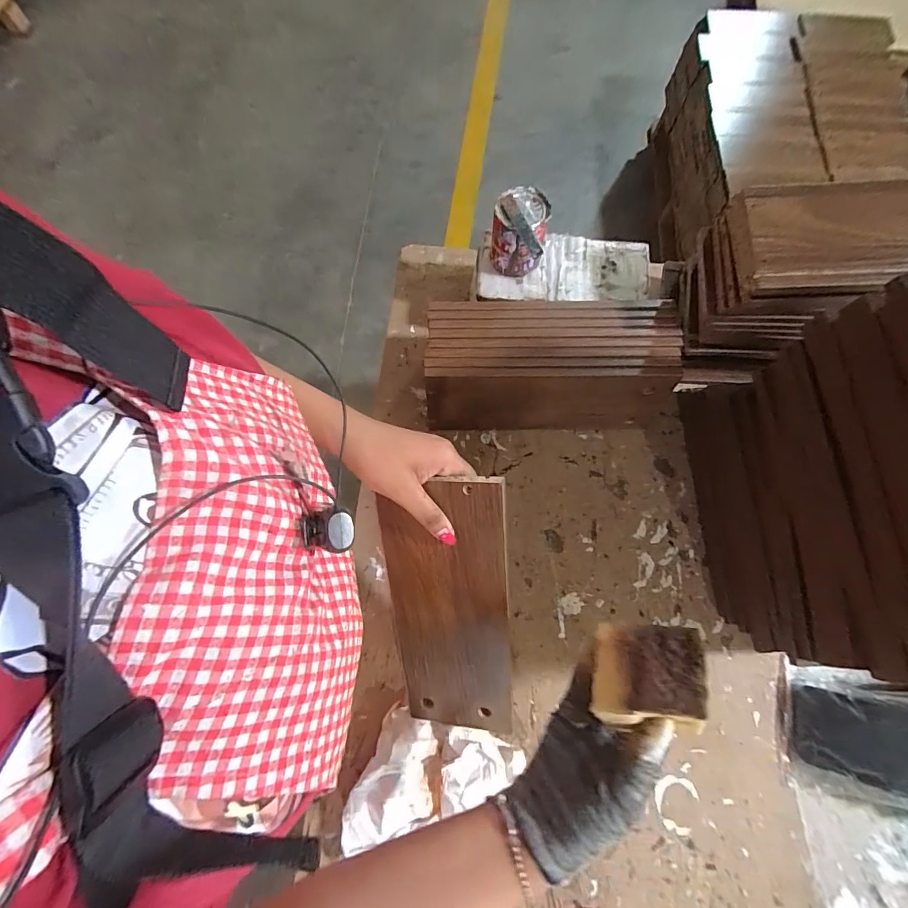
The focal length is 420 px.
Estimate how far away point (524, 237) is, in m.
0.476
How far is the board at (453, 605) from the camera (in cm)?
40.9
